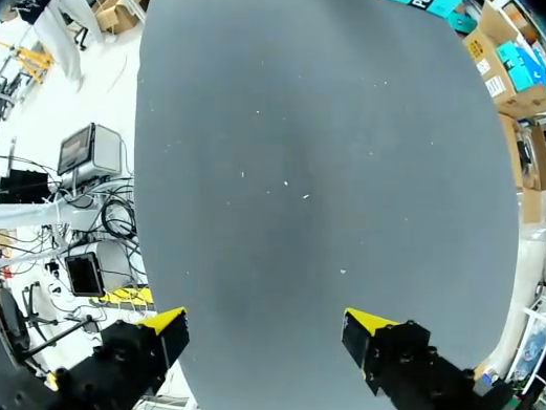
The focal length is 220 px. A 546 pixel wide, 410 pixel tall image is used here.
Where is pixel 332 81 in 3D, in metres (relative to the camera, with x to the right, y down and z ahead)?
(0.080, -0.165, 0.251)

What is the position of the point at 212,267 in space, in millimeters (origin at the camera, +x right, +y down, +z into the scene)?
(-71, 73, 243)

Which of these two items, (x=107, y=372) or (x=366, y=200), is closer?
(x=107, y=372)

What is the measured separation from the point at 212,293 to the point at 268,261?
0.262 ft

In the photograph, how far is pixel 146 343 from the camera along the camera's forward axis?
2.20 inches

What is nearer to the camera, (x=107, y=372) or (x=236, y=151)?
(x=107, y=372)

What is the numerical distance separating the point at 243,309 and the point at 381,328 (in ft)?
0.671

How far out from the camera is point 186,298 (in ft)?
0.794

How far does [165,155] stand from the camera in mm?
251

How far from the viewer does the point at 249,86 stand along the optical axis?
252mm

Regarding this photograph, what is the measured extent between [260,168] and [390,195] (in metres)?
0.160

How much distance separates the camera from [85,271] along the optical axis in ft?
2.155

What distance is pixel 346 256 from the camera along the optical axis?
0.241 meters

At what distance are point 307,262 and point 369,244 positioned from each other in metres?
0.078

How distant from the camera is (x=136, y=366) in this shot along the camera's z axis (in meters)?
0.047

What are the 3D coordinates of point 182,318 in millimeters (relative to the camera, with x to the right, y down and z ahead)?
(-42, 52, 86)

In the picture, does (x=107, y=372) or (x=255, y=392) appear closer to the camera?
(x=107, y=372)

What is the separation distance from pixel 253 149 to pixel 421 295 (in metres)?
0.297

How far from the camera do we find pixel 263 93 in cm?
25.1

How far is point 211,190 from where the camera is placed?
24.7 centimetres

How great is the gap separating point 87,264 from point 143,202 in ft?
2.542
